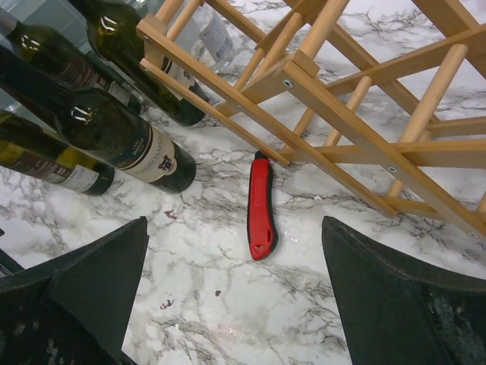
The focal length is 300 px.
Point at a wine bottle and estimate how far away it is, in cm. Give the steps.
Location: (93, 122)
Edges: (78, 148), (107, 93)
Span in pixels = sqrt((107 - 78)^2 + (148 - 93)^2) = 62 px
True span ≈ 7.0 cm
Depth = focal length * true span / span in pixels = 300 * 7.0 / 62 = 33.9 cm
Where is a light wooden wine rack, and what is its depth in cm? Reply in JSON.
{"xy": [284, 71], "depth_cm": 18.5}
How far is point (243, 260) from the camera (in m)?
0.410
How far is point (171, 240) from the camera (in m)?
0.461
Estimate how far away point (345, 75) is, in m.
0.442
